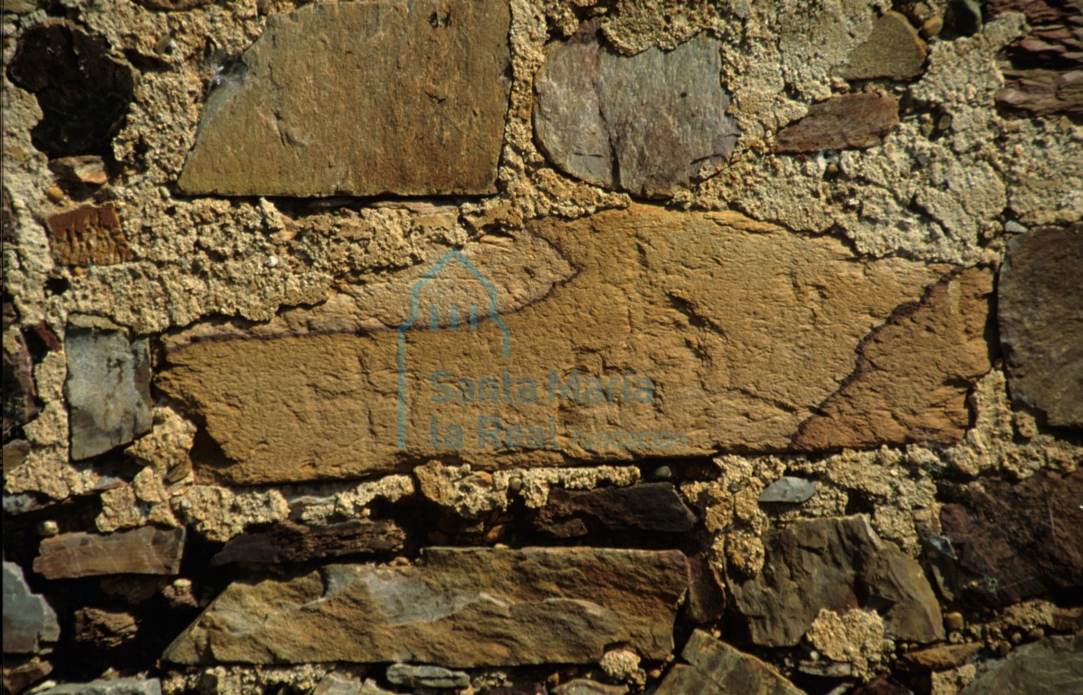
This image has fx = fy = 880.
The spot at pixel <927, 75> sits 62.4 cm from the camera.
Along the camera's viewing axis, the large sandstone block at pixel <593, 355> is 64.0 cm out.
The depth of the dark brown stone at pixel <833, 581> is 64.6 cm.
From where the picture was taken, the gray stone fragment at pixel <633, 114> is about 63.1 cm away.
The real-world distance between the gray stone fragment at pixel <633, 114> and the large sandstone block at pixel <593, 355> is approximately 17.5 cm.
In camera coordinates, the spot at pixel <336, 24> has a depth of 61.8 cm.
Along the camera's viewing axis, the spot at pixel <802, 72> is 62.5 cm out.
